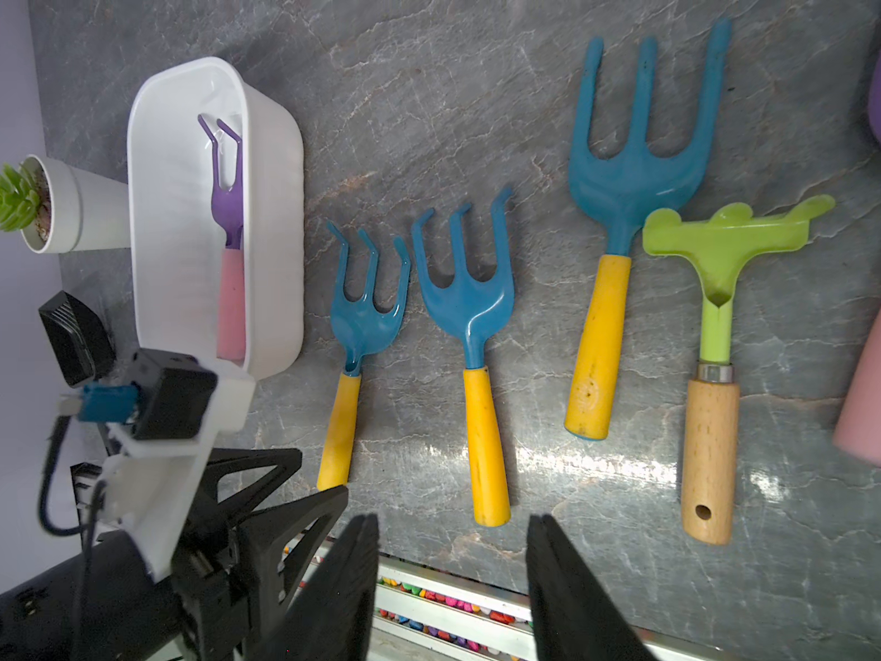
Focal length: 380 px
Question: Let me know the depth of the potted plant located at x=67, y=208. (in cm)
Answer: 36.3 cm

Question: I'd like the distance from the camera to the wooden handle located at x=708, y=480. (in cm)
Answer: 19.7 cm

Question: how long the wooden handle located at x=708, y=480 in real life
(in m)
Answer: 0.078 m

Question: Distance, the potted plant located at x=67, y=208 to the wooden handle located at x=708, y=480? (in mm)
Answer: 561 mm

